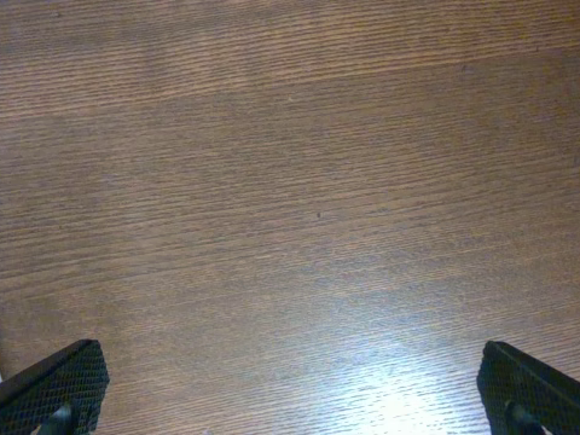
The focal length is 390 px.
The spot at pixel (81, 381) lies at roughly eight centimetres from the camera.
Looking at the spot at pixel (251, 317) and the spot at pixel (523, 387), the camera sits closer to the spot at pixel (523, 387).
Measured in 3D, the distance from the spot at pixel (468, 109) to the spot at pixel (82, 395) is twenty-seven centimetres.
